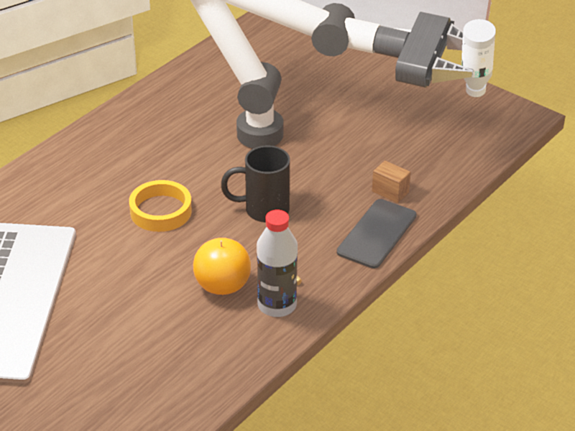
From this vantage point, how far off is the block at column 391, row 182?

About 2.01 metres

Estimate, in the real 3D scene, the distance from the block at column 391, row 182 to the phone at column 376, row 233.

About 0.10 metres

The point at column 271, row 100 to the bottle at column 478, row 54, how far?

About 0.34 metres

how about the point at column 224, row 49, is it farther than 4 metres from the camera
(Y/N)

N

